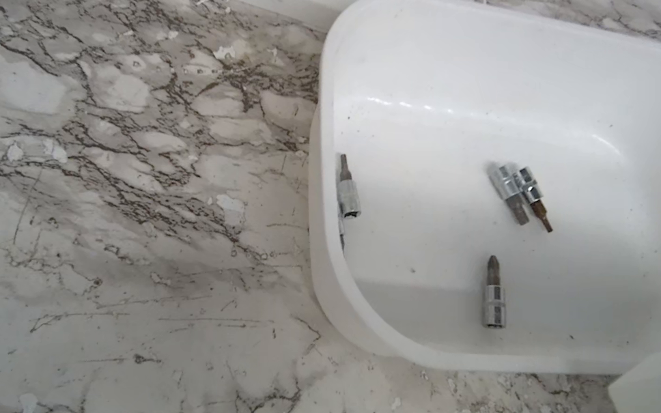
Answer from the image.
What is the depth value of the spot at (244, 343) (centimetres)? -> The estimated depth of the spot at (244, 343) from the camera is 21.0 centimetres.
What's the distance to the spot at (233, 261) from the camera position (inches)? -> The distance from the camera to the spot at (233, 261) is 8.7 inches.
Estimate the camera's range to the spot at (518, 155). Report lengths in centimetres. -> The spot at (518, 155) is at a depth of 30.0 centimetres.
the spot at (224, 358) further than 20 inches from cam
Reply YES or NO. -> NO
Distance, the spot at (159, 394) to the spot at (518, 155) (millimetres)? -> The distance from the spot at (159, 394) to the spot at (518, 155) is 243 millimetres.
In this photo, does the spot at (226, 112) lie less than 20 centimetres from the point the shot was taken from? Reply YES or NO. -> NO
